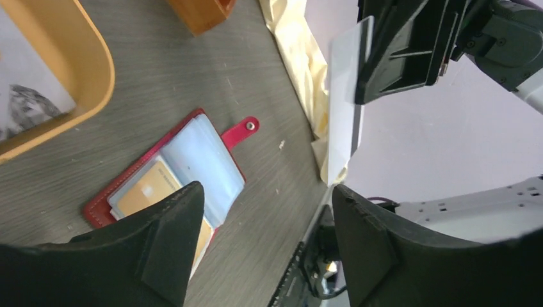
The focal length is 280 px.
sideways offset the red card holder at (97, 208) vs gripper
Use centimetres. Left: 11.1cm.
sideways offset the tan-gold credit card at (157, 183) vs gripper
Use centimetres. Left: 8.8cm.
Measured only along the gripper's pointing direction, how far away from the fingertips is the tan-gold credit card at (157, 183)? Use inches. 1.6in.
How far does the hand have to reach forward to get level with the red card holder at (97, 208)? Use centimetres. 0.6cm.
